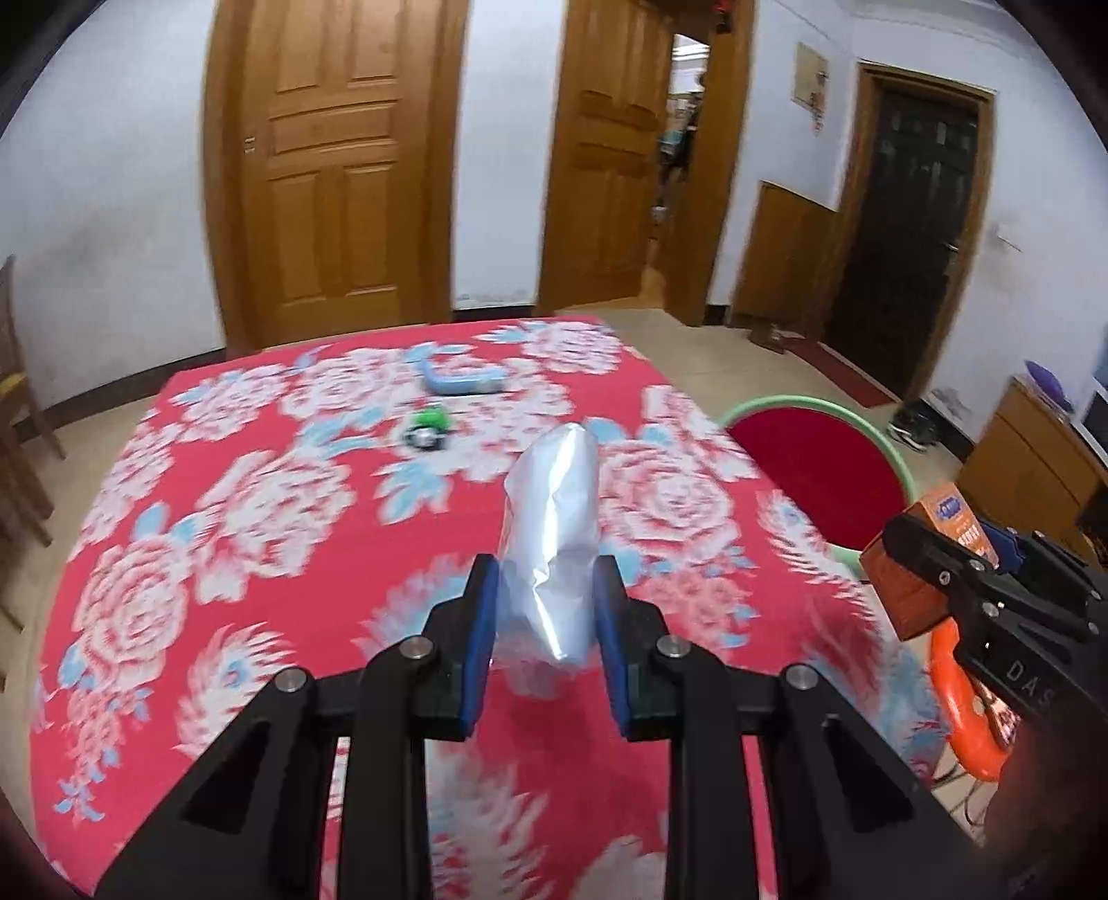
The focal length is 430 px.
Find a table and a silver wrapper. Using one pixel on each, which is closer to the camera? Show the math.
Table: pixel (208, 554), depth: about 19.2 cm
Silver wrapper: pixel (555, 534), depth: about 10.9 cm
Compare the depths: 10.9 < 19.2
Closer to the camera: silver wrapper
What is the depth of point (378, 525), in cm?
23.0
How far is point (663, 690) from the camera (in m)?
0.066
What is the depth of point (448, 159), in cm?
122.0
